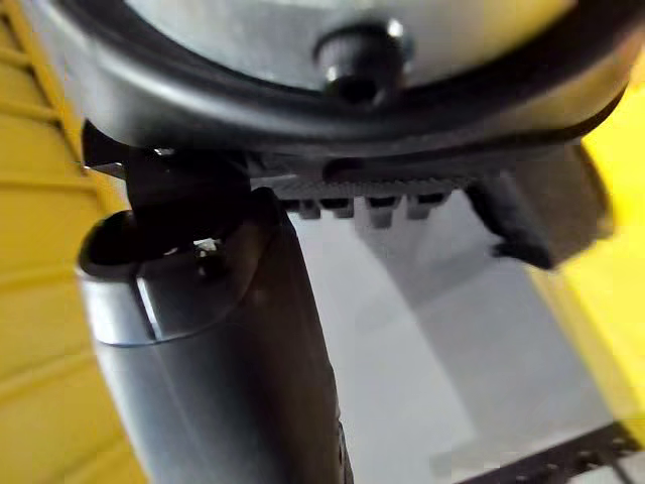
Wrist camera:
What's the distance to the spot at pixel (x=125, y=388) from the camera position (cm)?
6.2 cm
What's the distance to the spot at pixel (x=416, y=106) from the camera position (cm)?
5.7 cm
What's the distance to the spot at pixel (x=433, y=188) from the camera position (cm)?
7.9 cm
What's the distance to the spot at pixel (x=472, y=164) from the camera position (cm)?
6.7 cm
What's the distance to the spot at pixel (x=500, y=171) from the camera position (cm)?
6.9 cm
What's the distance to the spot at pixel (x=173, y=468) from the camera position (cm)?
6.7 cm
